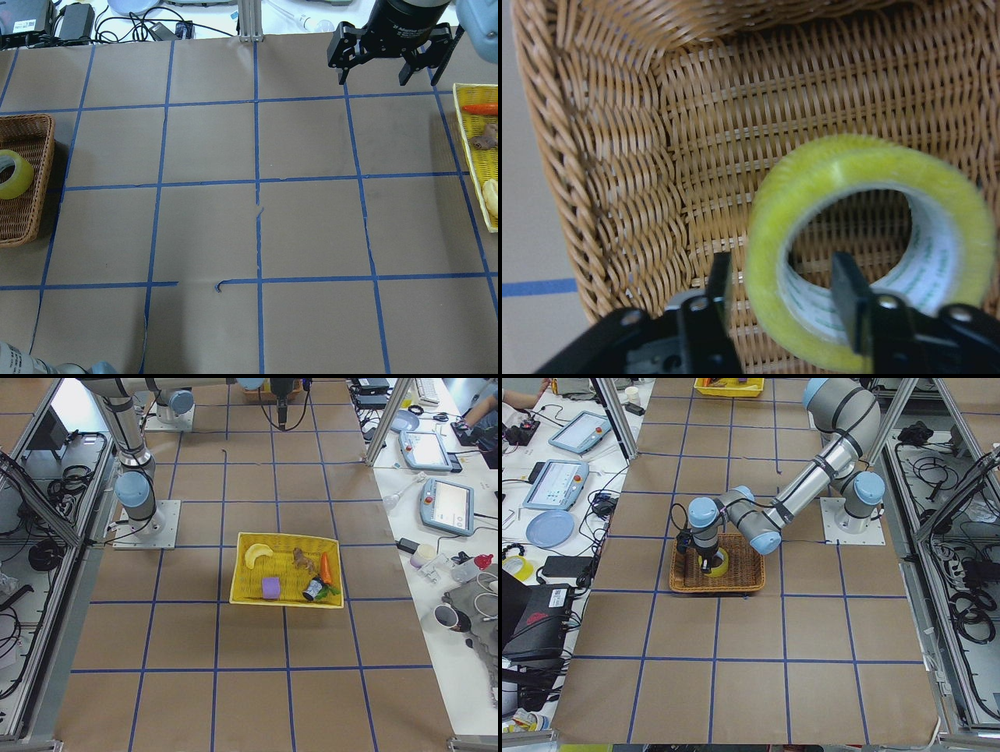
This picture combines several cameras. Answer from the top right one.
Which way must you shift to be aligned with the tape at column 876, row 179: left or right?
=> To bring the tool in line with the tape at column 876, row 179, nudge it right.
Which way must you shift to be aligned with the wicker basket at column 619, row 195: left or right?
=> To bring the tool in line with the wicker basket at column 619, row 195, nudge it left.
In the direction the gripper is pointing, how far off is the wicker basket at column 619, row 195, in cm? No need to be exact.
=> The forward distance from the fingertips along the tool axis to the wicker basket at column 619, row 195 is 2 cm.
